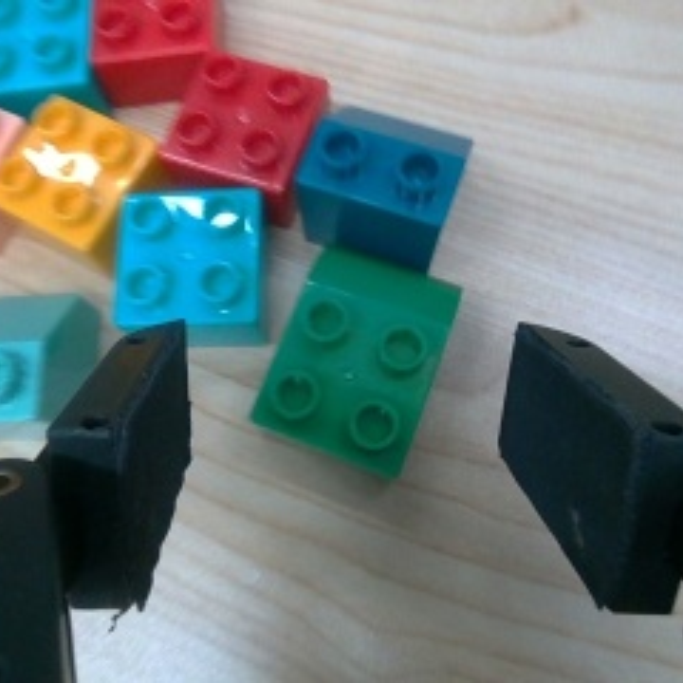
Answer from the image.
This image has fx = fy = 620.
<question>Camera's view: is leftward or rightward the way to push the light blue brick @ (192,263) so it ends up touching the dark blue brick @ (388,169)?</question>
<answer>rightward</answer>
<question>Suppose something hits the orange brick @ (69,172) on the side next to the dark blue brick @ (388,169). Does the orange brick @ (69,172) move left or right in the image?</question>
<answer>left</answer>
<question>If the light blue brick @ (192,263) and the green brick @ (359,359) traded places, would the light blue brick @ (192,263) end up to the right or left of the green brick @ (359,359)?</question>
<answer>right</answer>
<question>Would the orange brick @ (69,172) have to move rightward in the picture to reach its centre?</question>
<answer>yes</answer>
